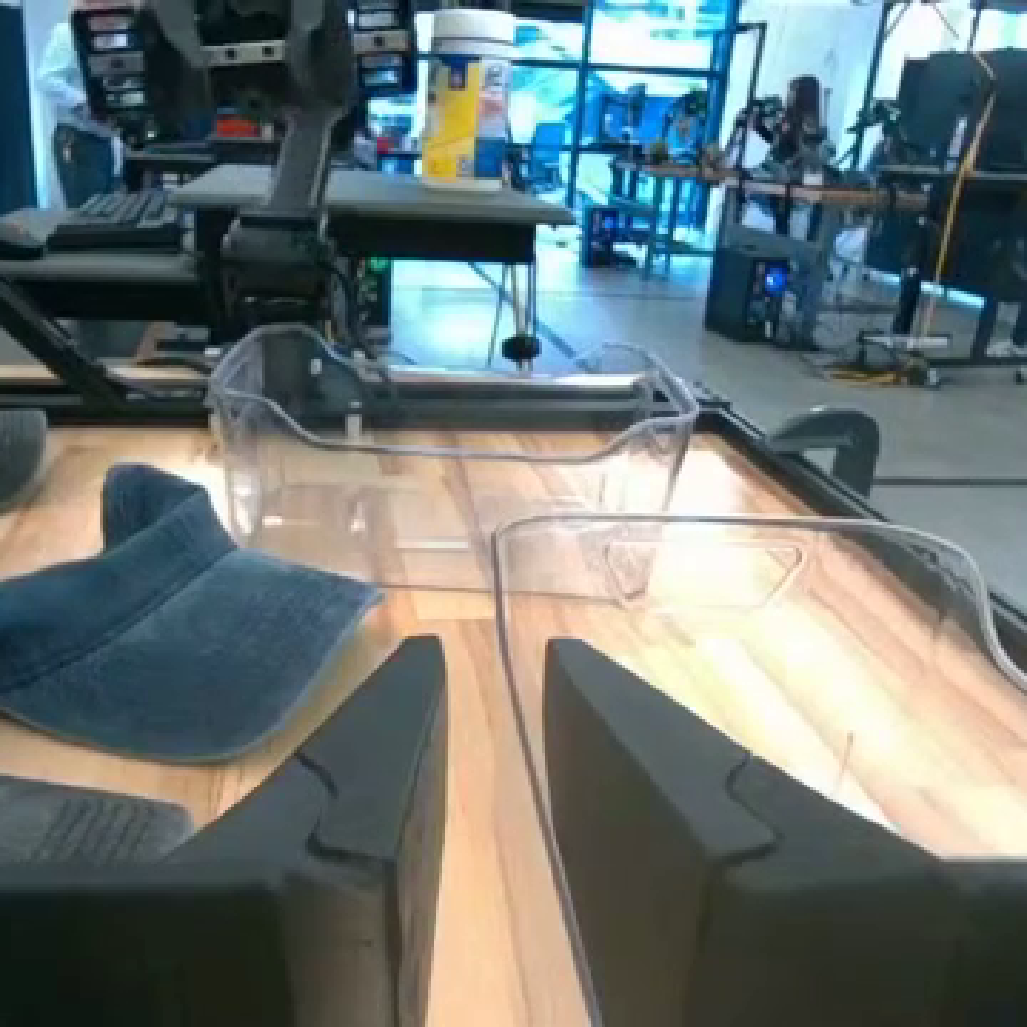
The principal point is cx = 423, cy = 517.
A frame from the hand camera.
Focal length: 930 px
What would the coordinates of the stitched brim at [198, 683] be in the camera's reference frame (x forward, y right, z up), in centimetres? (37.8, -9.0, -6.8)
